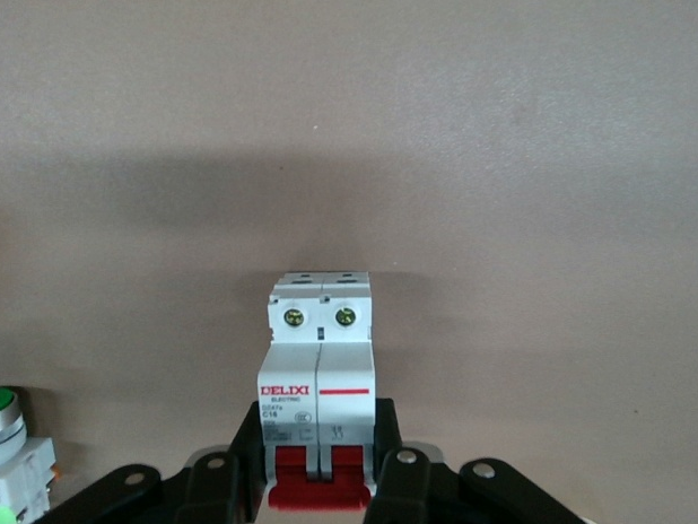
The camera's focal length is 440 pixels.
How far is the point at (296, 385) from the point at (75, 328)? Answer in inches. Roughly is fine. 5
checking depth order, the point at (242, 180) or the point at (371, 409) nearer the camera? point at (371, 409)
What's the depth of the point at (33, 354) in this frame? Answer in inches. Roughly is fine. 8
How much distance separates the camera from the circuit breaker at (319, 363)? Answer in inches. Roughly is fine. 6
For this image, is the point at (296, 385) less than 3 in away from the camera? (yes/no) No.
From where this photo was taken, how far away is the point at (69, 138)? Answer in inches. Roughly is fine. 7
Is the point at (75, 328) less than 10 in from the camera? (yes/no) Yes.
